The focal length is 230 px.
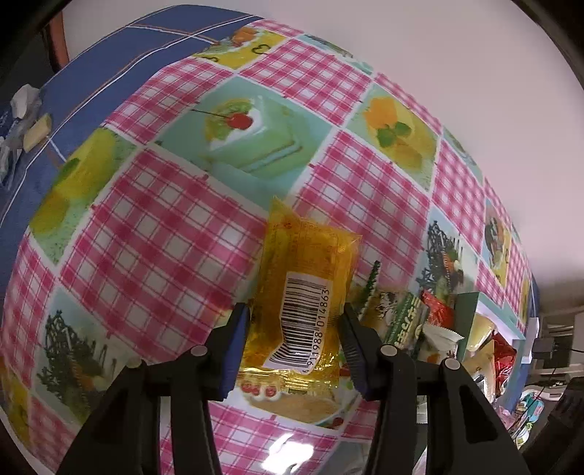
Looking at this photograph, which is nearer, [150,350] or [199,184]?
[150,350]

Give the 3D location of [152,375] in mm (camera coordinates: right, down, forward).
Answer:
(-51, 46, 62)

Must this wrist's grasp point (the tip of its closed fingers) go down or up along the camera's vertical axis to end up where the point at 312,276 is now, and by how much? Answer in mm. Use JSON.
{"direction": "up", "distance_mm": 22}

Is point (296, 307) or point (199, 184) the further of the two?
point (199, 184)

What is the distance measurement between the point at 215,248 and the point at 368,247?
115mm

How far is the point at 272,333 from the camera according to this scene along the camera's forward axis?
0.339 ft

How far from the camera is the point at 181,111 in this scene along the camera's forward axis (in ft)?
0.49

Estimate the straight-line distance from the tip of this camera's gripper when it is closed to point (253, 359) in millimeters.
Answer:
38

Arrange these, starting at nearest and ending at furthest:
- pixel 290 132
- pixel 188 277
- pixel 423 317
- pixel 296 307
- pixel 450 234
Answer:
pixel 296 307, pixel 188 277, pixel 423 317, pixel 290 132, pixel 450 234

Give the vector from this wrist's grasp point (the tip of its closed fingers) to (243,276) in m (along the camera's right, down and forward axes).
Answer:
(-0.030, -0.019, 0.009)

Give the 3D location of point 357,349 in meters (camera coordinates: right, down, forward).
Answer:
(0.027, 0.039, 0.081)

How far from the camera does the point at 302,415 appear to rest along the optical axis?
130 millimetres

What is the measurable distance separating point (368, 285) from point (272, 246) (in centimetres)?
8.7

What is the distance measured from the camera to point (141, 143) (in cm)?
13.4

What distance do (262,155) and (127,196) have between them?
10.7cm

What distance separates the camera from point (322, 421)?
0.13 m

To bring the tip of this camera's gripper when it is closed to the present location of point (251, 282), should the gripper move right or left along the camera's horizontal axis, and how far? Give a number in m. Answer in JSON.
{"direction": "left", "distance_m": 0.025}

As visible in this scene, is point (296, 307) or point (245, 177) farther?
point (245, 177)

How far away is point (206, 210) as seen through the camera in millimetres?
141

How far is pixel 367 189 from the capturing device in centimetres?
18.4

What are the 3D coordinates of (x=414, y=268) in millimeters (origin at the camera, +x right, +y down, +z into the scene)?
(113, 16, 182)

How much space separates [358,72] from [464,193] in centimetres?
21.8

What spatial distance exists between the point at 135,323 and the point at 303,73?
11.21 inches

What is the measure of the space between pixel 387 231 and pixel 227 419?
0.19m

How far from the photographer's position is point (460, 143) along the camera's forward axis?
0.850ft

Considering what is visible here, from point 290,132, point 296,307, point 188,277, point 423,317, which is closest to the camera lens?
point 296,307

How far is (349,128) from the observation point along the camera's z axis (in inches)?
7.65
